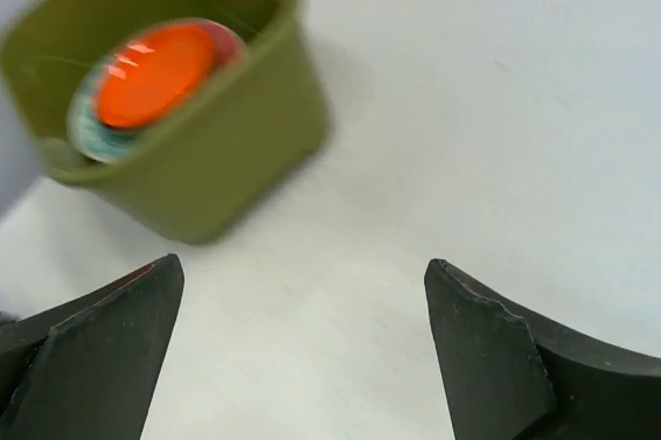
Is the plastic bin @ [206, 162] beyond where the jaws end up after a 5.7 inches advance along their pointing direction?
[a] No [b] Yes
[b] Yes
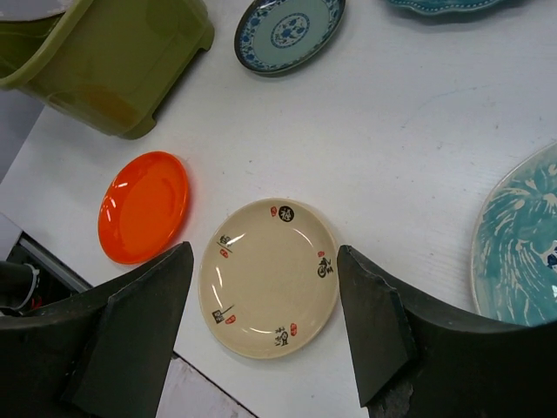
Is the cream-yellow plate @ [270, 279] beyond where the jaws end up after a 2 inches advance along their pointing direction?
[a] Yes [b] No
[a] Yes
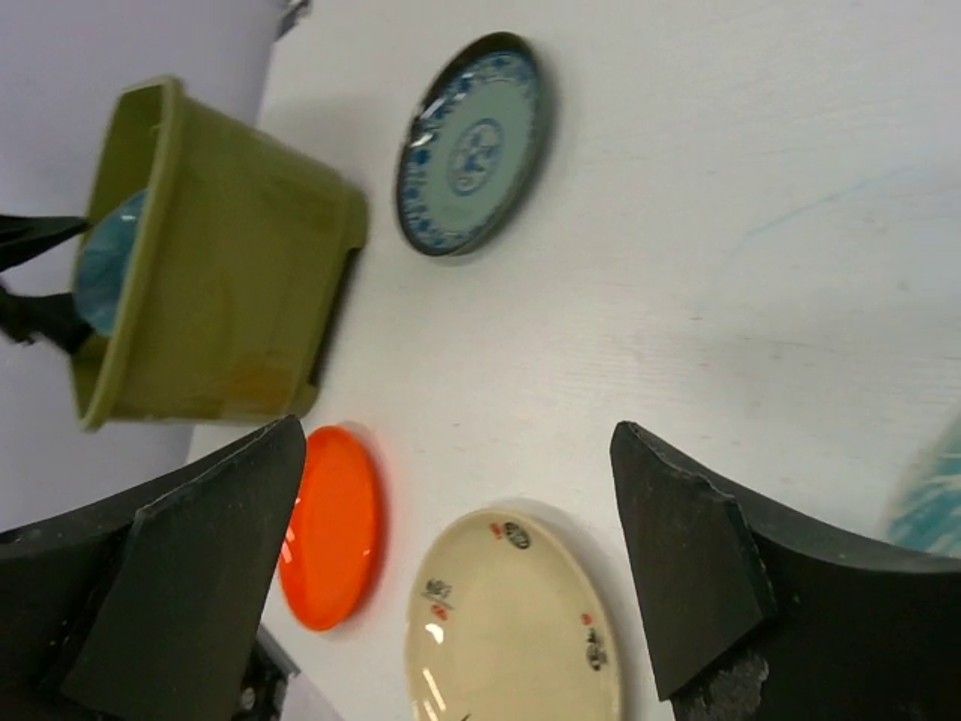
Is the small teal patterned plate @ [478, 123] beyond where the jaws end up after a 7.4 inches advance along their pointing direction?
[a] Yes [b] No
[a] Yes
